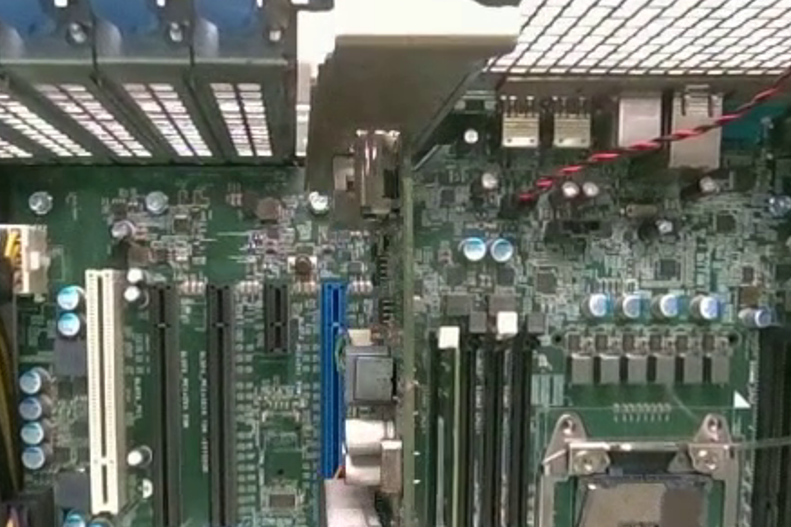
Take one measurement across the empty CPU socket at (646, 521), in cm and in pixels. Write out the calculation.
True size ≈ 7.7 cm
Endpoints: (538, 521), (737, 521)
Size in the image = 737 − 538 = 199 px
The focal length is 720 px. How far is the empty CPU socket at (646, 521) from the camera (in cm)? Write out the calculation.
Distance = focal length × true size ÷ size in the image = 720 × 7.7 ÷ 199 = 27.9 cm
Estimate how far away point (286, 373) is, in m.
0.261
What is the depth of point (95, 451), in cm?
24.9
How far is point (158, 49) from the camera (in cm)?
14.8
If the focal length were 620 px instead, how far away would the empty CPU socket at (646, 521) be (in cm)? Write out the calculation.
Distance = focal length × true size ÷ size in the image = 620 × 7.7 ÷ 199 = 24.0 cm
